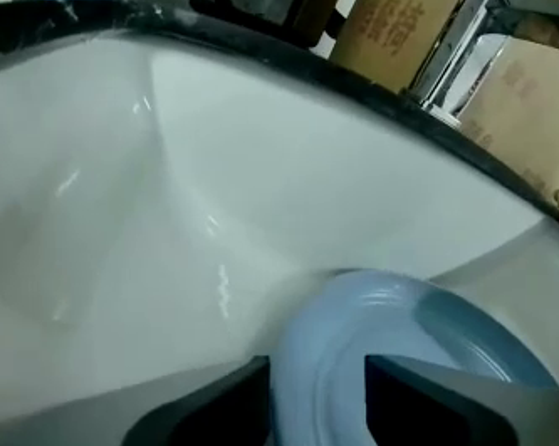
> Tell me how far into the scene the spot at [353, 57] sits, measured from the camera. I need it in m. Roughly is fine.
Roughly 0.46m.
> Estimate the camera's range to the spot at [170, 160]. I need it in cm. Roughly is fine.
Somewhere near 14cm.
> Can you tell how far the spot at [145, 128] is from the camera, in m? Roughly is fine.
The camera is 0.13m from the spot at [145, 128].
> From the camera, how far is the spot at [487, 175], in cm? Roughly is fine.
Roughly 17cm.
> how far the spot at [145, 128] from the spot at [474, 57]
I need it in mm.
Estimated: 239mm.
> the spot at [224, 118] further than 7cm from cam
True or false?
True
